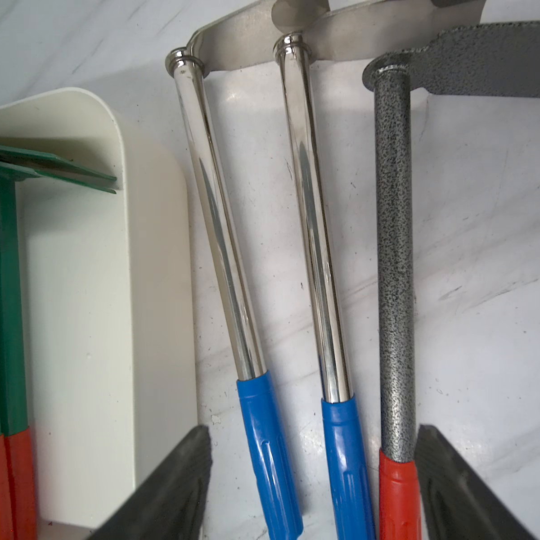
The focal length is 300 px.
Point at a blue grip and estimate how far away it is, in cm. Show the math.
Position in the image: (264, 432)
Endpoints: (252, 462), (287, 454)
Apparent size = sqrt((287 - 252)^2 + (462 - 454)^2) = 36 px
Actual size ≈ 2.6 cm
Distance from the camera = focal length * actual size / apparent size = 300 * 2.6 / 36 = 21.7 cm
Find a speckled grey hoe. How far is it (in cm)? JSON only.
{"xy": [531, 59], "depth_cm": 16.2}
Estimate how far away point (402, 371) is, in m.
0.194
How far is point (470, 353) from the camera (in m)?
0.207
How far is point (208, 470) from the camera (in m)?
0.097
